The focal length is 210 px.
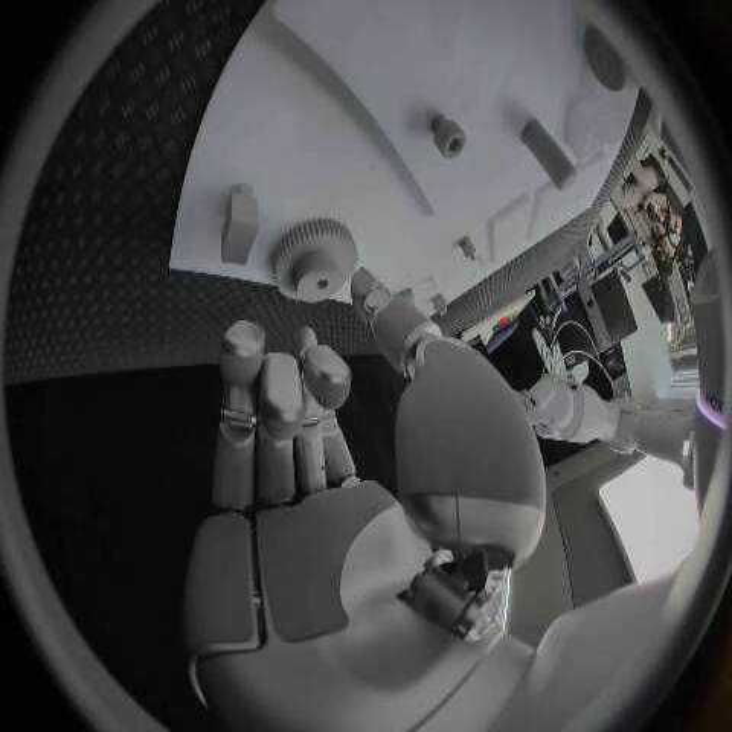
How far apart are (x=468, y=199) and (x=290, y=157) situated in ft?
0.45

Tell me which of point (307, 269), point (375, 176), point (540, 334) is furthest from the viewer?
point (540, 334)

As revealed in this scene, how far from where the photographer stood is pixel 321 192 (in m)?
0.10

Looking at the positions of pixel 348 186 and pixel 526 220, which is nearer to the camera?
pixel 348 186

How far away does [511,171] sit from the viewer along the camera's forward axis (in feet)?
0.36

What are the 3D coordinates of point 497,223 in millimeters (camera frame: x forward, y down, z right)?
(163, -117, 141)

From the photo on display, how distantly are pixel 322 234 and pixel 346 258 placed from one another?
0.03 m

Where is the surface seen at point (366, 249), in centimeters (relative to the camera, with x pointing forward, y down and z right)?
(15.5, -7.5, 0.5)

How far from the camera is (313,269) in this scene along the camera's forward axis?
0.12 metres

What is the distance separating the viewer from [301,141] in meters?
0.07

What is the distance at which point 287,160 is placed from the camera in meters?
0.07

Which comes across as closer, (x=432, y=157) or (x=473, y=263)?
(x=432, y=157)

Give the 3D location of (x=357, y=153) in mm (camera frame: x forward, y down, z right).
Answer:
(84, -87, -2)

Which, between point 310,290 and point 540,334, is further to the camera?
point 540,334

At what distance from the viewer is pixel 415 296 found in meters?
0.27

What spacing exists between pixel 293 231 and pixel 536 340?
2890 mm

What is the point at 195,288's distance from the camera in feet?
0.37

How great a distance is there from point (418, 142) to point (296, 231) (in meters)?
0.08

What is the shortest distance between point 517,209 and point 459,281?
0.452ft

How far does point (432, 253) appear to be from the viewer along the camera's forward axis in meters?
0.19

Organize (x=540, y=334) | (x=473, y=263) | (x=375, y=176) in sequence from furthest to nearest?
(x=540, y=334)
(x=473, y=263)
(x=375, y=176)

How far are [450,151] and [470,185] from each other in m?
0.07

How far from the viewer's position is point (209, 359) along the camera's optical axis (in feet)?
0.64
